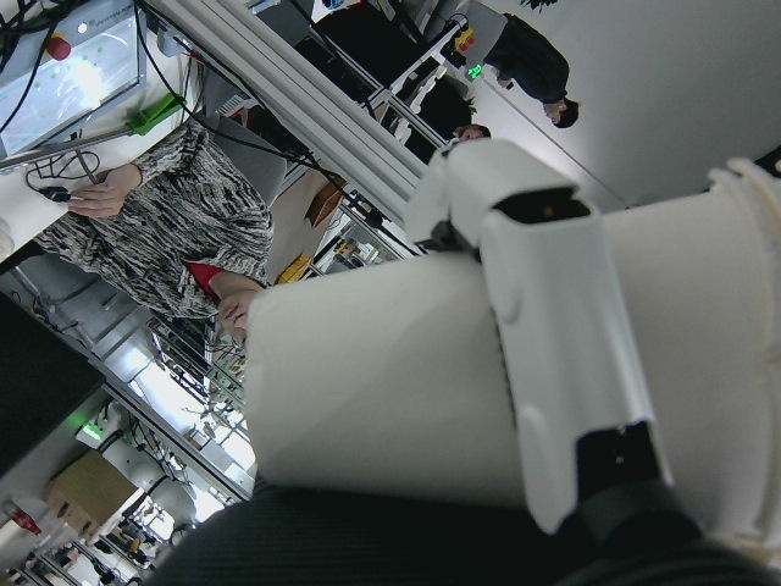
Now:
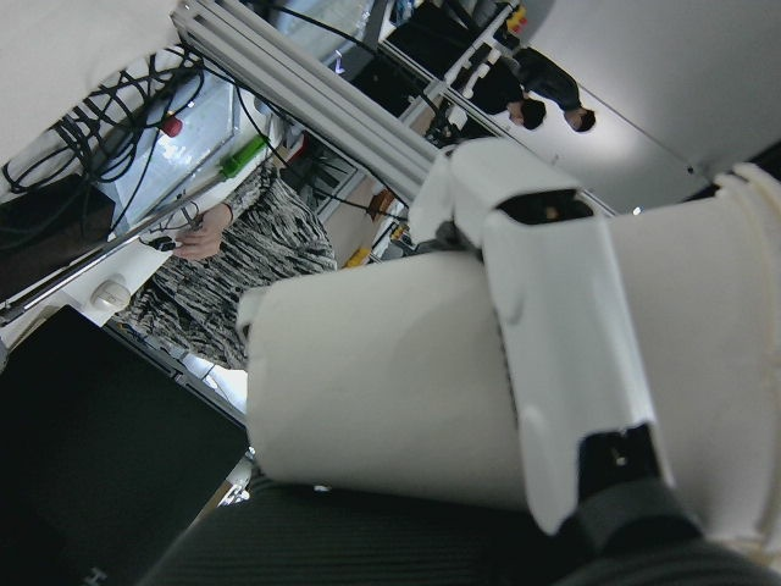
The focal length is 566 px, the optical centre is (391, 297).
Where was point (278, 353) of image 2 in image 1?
moved
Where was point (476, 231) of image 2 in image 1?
moved
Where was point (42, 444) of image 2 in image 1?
out of view
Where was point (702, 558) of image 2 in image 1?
on the gripper
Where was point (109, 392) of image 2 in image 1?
out of view
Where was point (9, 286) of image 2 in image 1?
out of view
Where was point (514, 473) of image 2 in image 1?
on the gripper
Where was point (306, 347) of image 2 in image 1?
moved
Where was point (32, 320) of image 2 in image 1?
out of view
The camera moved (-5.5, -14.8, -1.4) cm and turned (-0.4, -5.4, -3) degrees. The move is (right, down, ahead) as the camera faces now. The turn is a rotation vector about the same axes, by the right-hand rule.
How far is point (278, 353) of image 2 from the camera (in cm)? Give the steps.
Match in image 1: it moved, so can't triangulate
Depth by eye: about 10.8 cm
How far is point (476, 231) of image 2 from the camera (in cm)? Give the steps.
Match in image 1: it moved, so can't triangulate
Depth by eye: about 9.4 cm
